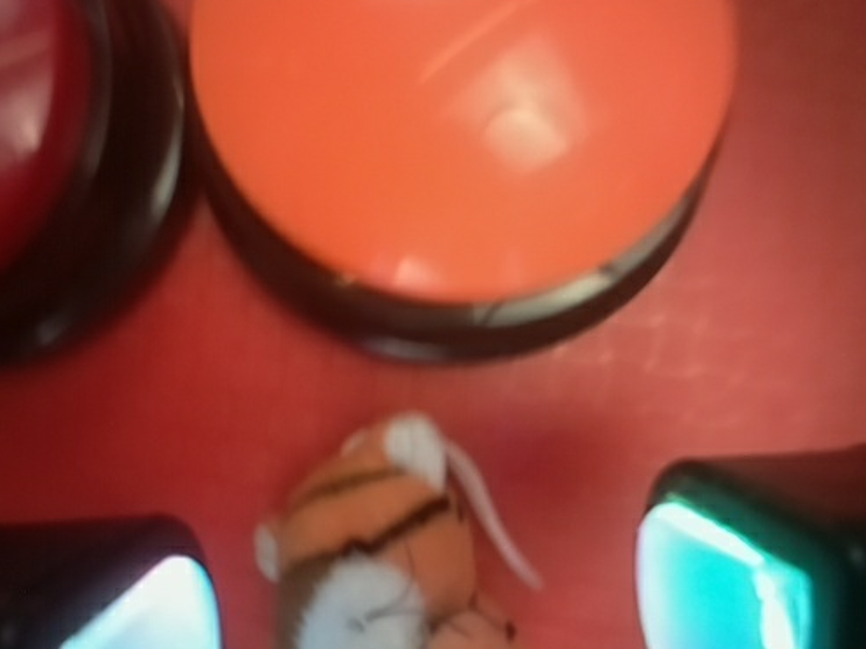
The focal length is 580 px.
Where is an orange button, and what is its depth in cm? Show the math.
Position in the image: (461, 109)
Edges: (201, 110), (725, 110)
Apparent span = 725 − 201 = 524 px
Physical span ≈ 6.7 cm
Distance = focal length × physical span ÷ apparent span = 580 × 6.7 ÷ 524 = 7.4 cm
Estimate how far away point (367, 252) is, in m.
0.07
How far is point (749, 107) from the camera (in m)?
0.11
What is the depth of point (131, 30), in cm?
8.4
